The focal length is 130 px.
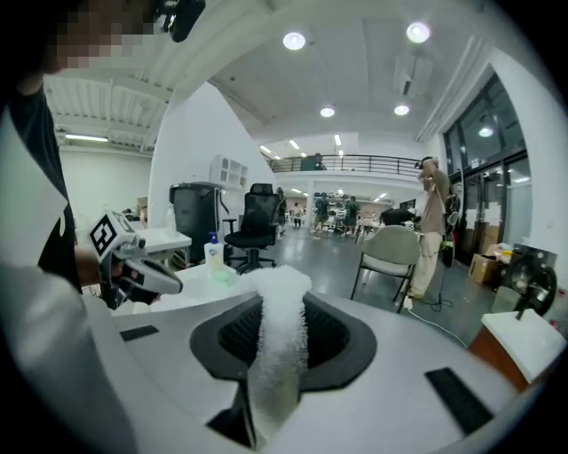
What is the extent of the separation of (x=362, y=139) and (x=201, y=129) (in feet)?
21.660

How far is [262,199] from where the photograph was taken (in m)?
1.837

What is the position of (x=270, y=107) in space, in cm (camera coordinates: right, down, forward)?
(-76.4, -561.3, 513.0)

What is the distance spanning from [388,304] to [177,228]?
250.5 cm

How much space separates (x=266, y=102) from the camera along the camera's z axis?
4.833 metres

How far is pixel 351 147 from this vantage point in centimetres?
590.9

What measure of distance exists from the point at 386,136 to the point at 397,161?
142.9 cm

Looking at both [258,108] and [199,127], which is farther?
[258,108]

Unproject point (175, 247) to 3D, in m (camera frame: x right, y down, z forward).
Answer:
(-0.914, 0.186, 0.908)

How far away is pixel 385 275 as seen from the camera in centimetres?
172.4

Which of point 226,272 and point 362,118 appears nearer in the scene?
point 226,272

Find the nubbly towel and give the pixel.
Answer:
(280, 302)

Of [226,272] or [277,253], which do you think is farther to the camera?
[277,253]

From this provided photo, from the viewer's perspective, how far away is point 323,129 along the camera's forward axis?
5.589 meters

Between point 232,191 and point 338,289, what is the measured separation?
307.2cm

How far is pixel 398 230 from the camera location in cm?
77.3

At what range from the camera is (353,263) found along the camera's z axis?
2228 mm

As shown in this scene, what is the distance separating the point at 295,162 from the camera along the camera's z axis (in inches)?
267.91
